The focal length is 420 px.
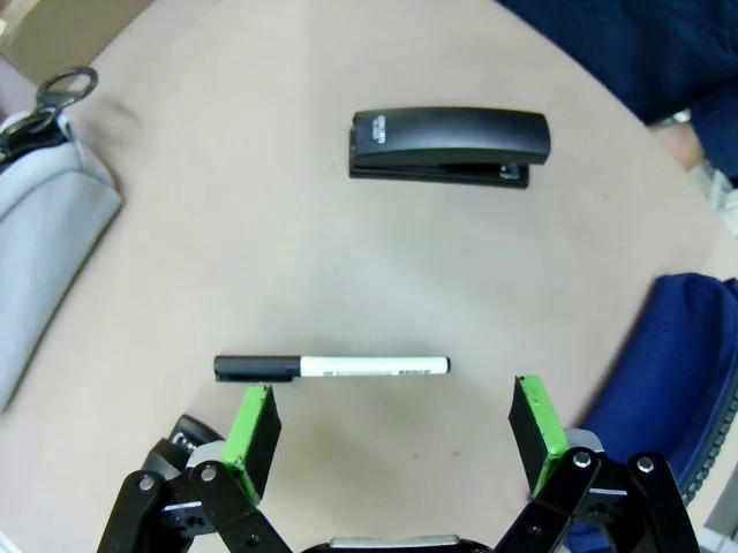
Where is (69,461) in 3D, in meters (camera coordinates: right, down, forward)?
(-0.205, 0.120, 0.218)

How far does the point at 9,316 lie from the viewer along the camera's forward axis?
181 millimetres

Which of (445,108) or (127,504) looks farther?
(445,108)

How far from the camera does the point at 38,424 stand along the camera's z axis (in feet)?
0.712

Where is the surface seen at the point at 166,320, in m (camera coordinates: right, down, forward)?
(-0.124, 0.021, 0.238)

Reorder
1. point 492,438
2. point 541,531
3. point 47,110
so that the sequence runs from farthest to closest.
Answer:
point 492,438 > point 47,110 > point 541,531

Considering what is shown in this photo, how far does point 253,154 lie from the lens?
255mm

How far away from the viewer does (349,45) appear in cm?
27.2

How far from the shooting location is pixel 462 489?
24.7cm

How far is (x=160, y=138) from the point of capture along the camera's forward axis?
24.9 cm

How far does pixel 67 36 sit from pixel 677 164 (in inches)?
20.27

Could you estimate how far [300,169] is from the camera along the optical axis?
258 millimetres

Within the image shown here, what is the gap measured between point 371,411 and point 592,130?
0.892ft

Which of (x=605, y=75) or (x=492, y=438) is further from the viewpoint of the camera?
(x=605, y=75)

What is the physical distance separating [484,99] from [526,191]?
75 millimetres

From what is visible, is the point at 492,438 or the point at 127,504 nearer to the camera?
the point at 127,504

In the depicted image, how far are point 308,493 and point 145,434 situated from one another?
0.359ft

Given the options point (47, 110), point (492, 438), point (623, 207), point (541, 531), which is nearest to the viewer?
point (541, 531)

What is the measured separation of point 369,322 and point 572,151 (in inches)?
7.94

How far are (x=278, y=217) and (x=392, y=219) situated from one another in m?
0.071

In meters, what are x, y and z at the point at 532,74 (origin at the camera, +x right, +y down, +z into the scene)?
(0.130, -0.169, 0.288)

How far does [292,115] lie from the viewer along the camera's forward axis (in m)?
0.261

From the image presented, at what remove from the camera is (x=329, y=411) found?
0.244m
